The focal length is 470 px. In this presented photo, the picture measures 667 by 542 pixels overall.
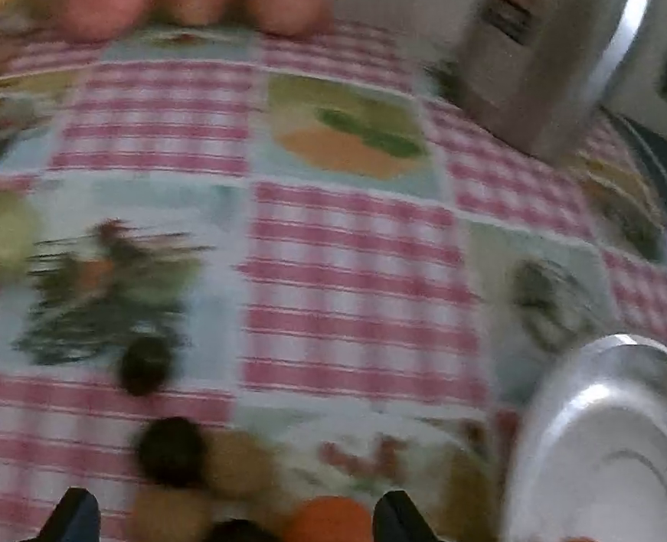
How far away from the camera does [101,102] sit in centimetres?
27.7

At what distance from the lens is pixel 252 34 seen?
0.367 meters

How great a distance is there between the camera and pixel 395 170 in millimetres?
293

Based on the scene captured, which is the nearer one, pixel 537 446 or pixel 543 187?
pixel 537 446

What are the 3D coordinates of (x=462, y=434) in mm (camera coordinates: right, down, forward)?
(63, 73, 206)

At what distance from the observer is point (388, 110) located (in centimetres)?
33.2

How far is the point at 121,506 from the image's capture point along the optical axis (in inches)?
5.97

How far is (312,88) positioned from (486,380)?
229 mm

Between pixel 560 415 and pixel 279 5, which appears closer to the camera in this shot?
pixel 560 415

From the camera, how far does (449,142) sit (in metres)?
0.328

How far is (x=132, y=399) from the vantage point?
0.177m

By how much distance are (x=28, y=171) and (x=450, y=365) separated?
259 millimetres

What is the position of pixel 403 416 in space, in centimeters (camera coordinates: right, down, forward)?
(3.3, 6.4, 20.3)

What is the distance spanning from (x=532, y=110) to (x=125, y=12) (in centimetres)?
32.2

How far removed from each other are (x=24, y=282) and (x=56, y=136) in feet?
0.367

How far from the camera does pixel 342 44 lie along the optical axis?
38.4cm

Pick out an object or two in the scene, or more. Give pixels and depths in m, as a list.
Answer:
- checkered tablecloth (346, 259): 0.244 m

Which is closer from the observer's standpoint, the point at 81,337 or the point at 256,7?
the point at 81,337
